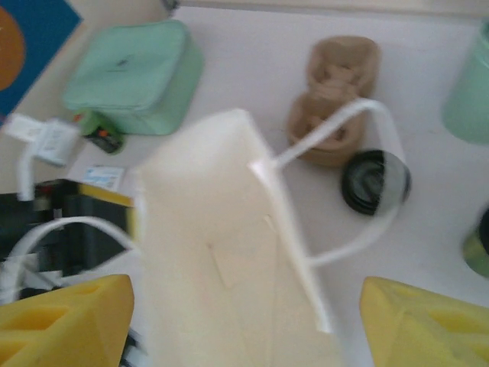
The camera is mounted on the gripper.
Question: Which direction on screen, down or up, brings the paper bag at (214, 252) to the brown cardboard cup carrier at (333, 92)?
Answer: up

Question: Looking at this image, is the paper bag at (214, 252) placed to the right or the left of the brown cardboard cup carrier at (333, 92)?
Answer: left

